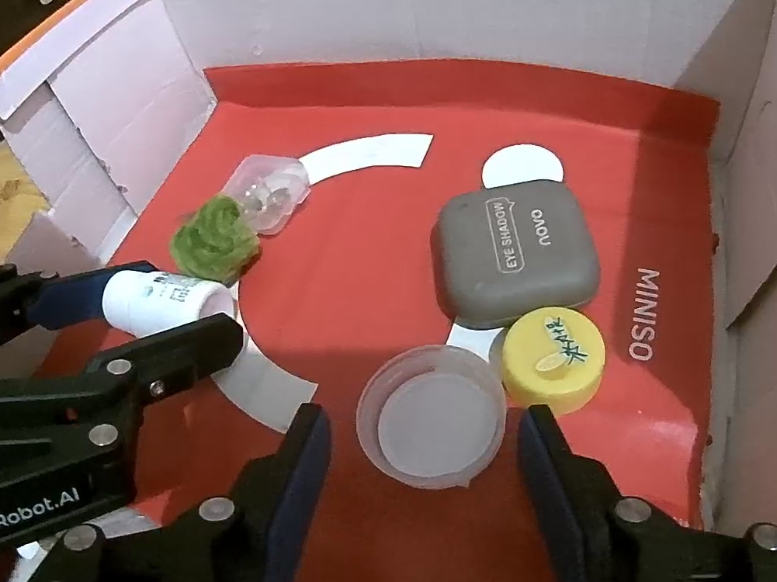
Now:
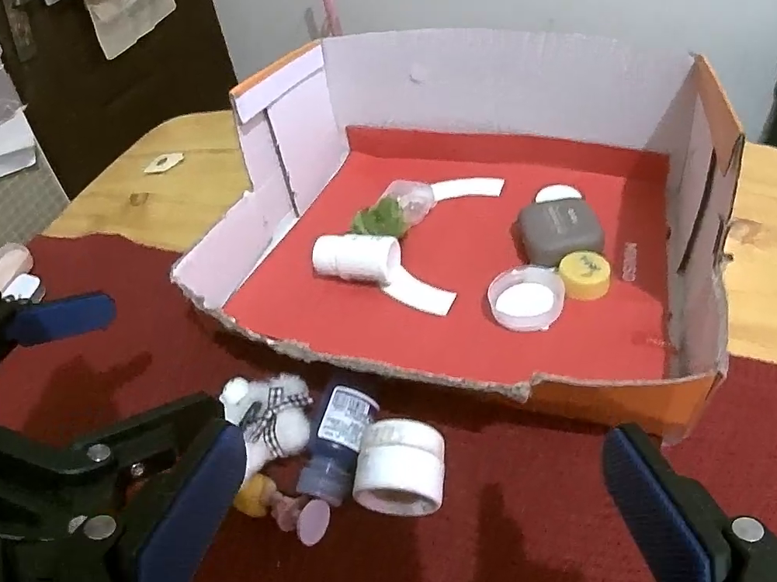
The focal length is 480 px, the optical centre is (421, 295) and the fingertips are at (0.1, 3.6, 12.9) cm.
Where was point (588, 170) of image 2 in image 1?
[576, 117]
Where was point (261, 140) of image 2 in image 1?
[48, 129]
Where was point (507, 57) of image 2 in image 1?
out of view
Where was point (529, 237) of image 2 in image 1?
[456, 275]
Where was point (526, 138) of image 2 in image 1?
[470, 64]
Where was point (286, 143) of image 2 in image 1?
[91, 122]
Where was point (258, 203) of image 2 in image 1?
[64, 217]
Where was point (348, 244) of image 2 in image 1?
[142, 297]
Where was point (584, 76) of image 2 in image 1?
out of view
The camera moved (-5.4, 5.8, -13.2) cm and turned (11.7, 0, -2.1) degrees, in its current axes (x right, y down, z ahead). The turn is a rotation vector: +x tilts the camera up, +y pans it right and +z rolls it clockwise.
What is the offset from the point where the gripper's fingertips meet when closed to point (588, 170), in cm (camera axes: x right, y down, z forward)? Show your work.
In image 1: (576, 117)
Lens distortion: noticeable, but triangulation still works here
Corrected for the turn = (576, 117) rotated by (-11.7, 0, 2.1) degrees = (573, 227)
Disparity in y = 227 - 170 = 57 px
Pixels from centre = 227 - 295 = -68 px
Depth = (focal length × move down - pixels from centre × move ahead) / disparity = (480 × 5.8 - (-68) × (-13.2)) / 57 = (2784 - 897.6) / 57 = 1886.4 / 57 = 33.1 cm
Right of the camera ≈ 12.3 cm
Down from the camera ≈ -9.2 cm
From the fingertips = (right, down, depth) - fingertips = (12.3, -9.2, 33.1) - (0.1, 3.6, 12.9) = (12.2, -12.8, 20.2) cm
Between the fingers? no
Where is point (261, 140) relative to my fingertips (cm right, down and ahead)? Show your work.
In image 1: (48, 129)
Lens distortion: too large to triangulate
Estimated depth ≈ 29.7 cm
Right of the camera ≈ -10.7 cm
Down from the camera ≈ -10.4 cm
From the fingertips = (right, down, depth) - fingertips = (-10.7, -10.4, 29.7) - (0.1, 3.6, 12.9) = (-10.8, -14.0, 16.8) cm
Between the fingers? no
